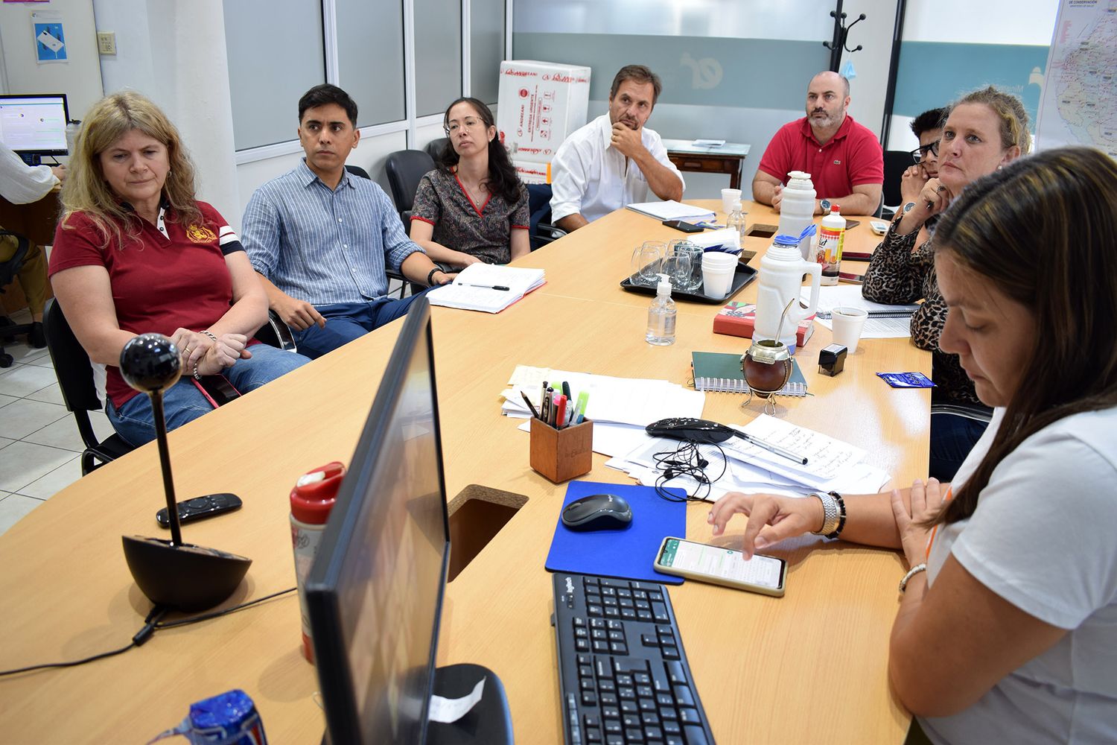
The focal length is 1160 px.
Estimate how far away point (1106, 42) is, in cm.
303.5
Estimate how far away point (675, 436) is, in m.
1.791
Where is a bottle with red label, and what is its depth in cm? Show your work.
Location: (310, 527)
Edges: (304, 655), (319, 467)
Size in the image = √((319 − 304)² + (655 − 467)²) = 189 px
Actual size ≈ 19.1 cm
Depth = focal length × actual size / size in the image = 1160 × 19.1 / 189 = 117.2 cm
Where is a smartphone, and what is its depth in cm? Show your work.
Location: (721, 566)
Edges: (658, 553), (784, 579)
Size in the image = √((784 − 658)² + (579 − 553)²) = 129 px
Actual size ≈ 16.2 cm
Depth = focal length × actual size / size in the image = 1160 × 16.2 / 129 = 145.7 cm
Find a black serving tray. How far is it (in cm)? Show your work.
Location: (698, 294)
Edges: (622, 288), (755, 279)
Size in the image = √((755 − 622)² + (288 − 279)²) = 133 px
Actual size ≈ 32.1 cm
Depth = focal length × actual size / size in the image = 1160 × 32.1 / 133 = 280.0 cm
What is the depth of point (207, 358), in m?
2.228
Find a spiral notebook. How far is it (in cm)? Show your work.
Location: (732, 375)
Edges: (690, 368), (806, 384)
Size in the image = √((806 − 690)² + (384 − 368)²) = 117 px
Actual size ≈ 20.5 cm
Depth = focal length × actual size / size in the image = 1160 × 20.5 / 117 = 203.2 cm
